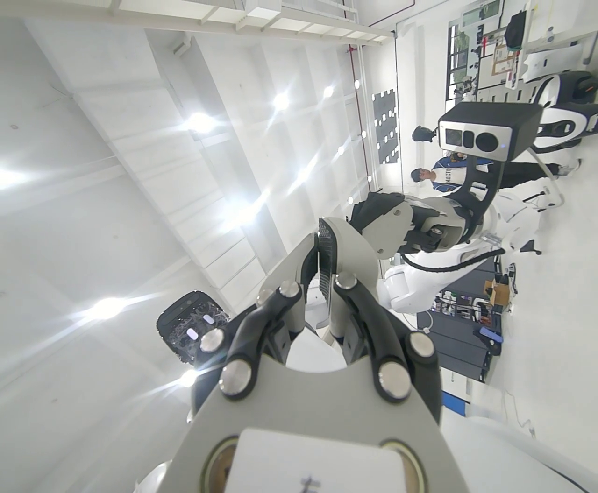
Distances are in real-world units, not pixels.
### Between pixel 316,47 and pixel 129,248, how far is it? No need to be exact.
6.2 metres

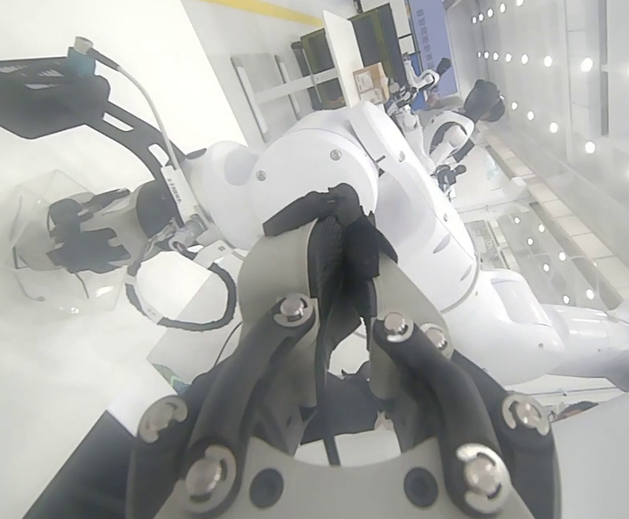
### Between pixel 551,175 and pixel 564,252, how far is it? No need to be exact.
1.4 metres

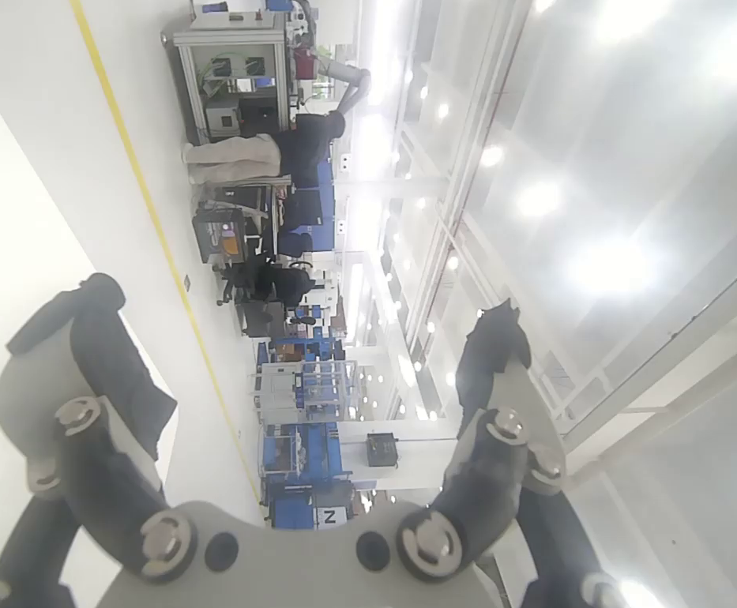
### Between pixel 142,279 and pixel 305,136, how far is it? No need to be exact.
2.1 metres

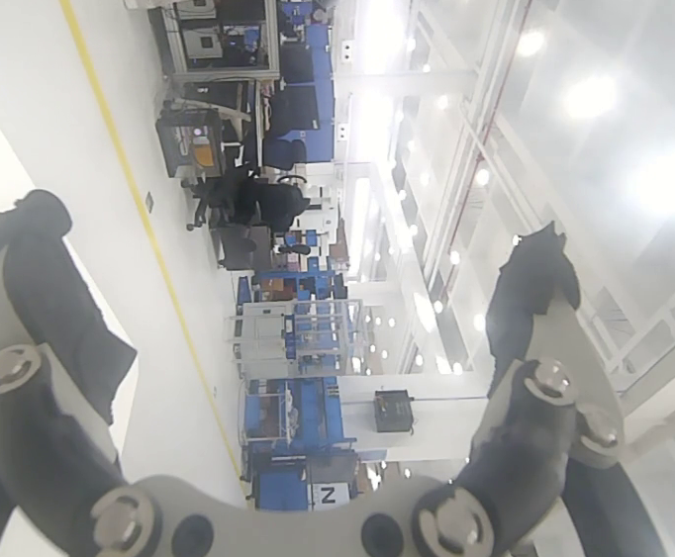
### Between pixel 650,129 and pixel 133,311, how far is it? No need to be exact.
4.2 metres

